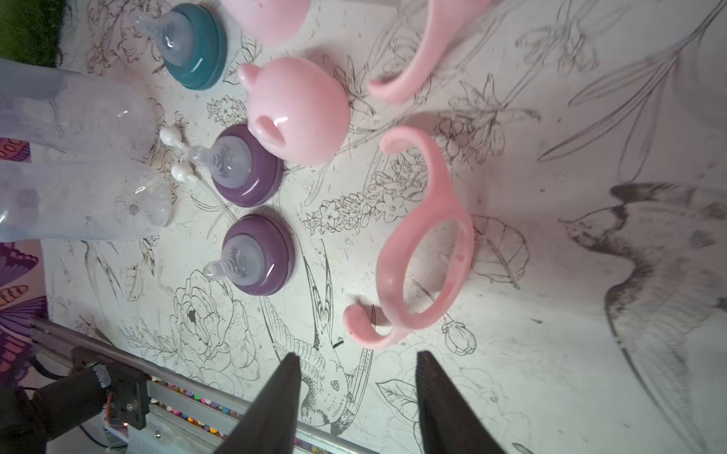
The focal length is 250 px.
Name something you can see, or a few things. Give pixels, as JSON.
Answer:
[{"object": "pink two-handled ring", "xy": [426, 255]}]

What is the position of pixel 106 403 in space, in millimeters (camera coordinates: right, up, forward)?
(-349, -236, 357)

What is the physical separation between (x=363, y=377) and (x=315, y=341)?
0.158 ft

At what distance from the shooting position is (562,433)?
0.147 m

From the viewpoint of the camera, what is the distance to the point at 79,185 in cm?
23.6

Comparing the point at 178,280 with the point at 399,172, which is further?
the point at 178,280

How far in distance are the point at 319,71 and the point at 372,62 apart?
39mm

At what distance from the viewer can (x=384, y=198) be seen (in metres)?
0.184

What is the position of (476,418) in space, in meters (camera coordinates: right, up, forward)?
(0.031, -0.047, 0.066)

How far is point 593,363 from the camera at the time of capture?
5.47 inches

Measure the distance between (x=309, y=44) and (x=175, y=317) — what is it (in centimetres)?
31.6

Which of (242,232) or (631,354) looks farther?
(242,232)

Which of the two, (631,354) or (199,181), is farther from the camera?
(199,181)

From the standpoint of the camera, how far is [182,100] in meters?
0.273

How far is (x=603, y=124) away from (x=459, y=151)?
6.9cm

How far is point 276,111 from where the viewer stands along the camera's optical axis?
162 mm

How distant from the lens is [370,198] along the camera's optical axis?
0.189 meters

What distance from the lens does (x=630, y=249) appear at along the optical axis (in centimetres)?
13.0
